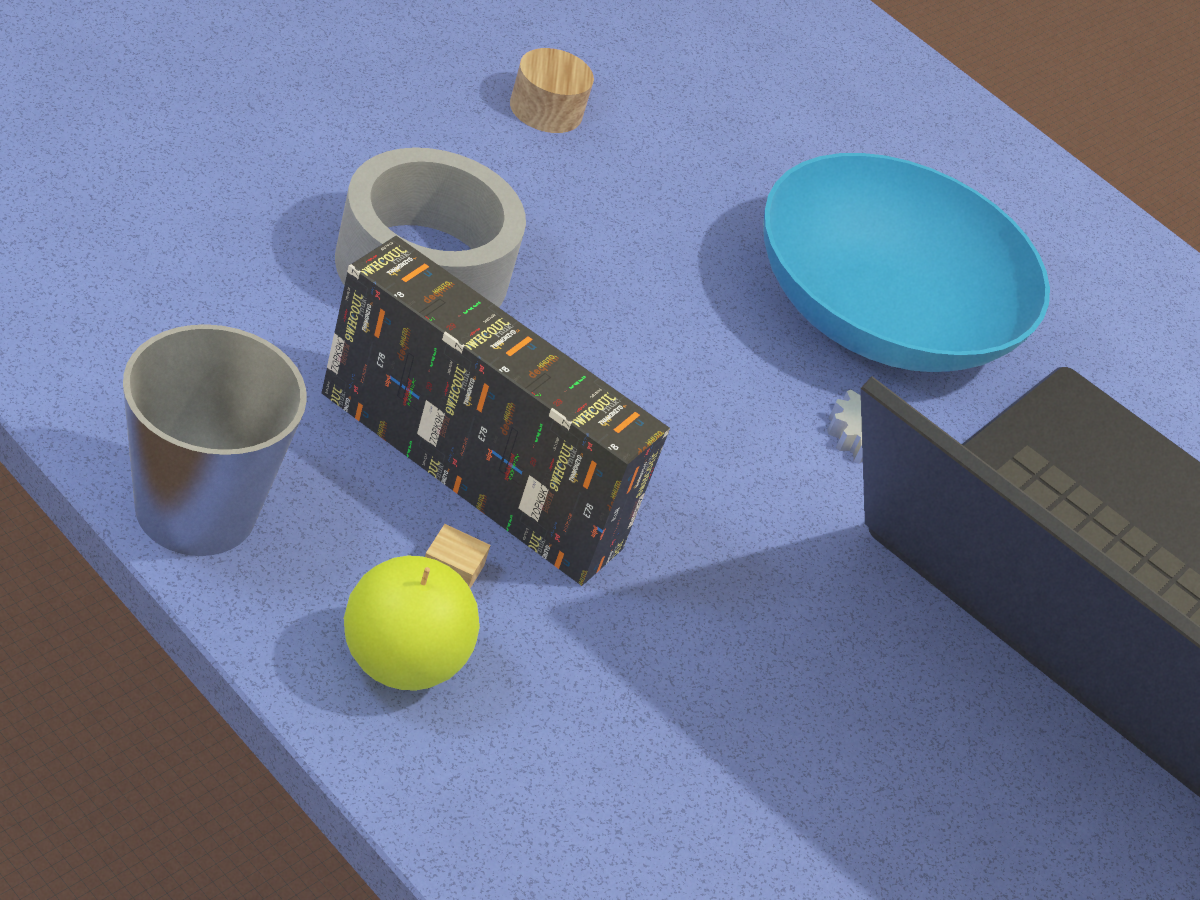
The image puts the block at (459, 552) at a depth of 101.3 cm.
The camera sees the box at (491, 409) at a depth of 101.2 cm.
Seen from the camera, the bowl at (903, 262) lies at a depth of 128.5 cm.
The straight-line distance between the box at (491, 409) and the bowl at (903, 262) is 37.9 cm.
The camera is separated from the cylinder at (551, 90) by 127.4 cm.
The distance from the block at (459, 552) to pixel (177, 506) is 14.1 cm.
